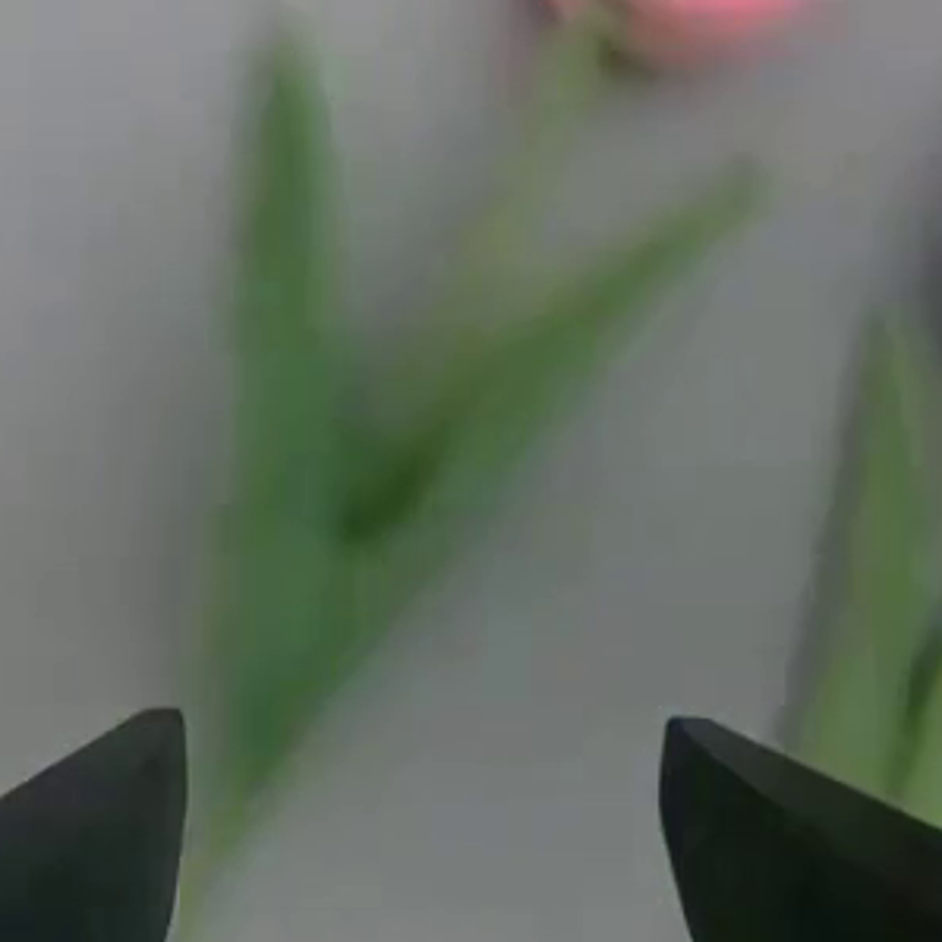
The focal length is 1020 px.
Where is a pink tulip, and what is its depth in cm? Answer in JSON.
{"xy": [656, 45], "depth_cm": 12.7}
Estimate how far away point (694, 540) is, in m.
0.148
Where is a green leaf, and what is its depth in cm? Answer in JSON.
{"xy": [852, 723], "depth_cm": 15.5}
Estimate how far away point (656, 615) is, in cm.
15.1
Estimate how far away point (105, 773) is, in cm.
8.6
